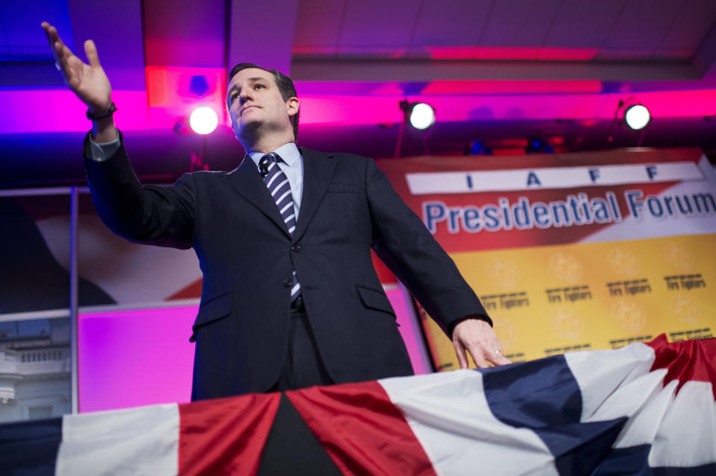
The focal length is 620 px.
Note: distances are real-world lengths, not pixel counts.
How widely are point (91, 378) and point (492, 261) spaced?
89.4 inches

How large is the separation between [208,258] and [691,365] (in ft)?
3.43

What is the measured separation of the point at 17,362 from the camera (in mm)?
3260

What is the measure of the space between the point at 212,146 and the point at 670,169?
307cm

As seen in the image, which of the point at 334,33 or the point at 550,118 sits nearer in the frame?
the point at 334,33

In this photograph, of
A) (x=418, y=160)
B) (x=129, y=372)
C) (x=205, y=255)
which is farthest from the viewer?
(x=418, y=160)

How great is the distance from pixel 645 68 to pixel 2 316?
422 centimetres

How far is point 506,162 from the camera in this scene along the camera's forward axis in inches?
159

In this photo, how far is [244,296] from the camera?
1289mm

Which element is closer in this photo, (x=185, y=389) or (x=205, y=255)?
(x=205, y=255)

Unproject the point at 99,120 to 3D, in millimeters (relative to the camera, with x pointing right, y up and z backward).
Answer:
(-517, 236, -1240)

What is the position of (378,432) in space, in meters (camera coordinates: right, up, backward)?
(0.03, -0.32, -1.01)

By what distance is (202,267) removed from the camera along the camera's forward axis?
56.7 inches

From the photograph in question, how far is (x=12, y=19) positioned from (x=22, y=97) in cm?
43

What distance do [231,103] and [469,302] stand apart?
2.97 feet

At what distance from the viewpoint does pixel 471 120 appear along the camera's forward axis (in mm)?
4188

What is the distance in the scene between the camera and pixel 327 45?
358cm

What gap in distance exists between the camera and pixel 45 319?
3.39 meters

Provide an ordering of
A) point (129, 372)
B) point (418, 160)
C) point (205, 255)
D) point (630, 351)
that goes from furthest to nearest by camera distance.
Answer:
point (418, 160) → point (129, 372) → point (205, 255) → point (630, 351)

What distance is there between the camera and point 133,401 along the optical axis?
126 inches

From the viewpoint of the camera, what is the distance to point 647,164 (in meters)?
4.21

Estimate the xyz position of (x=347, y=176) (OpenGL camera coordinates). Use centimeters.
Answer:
(-3, 16, -158)
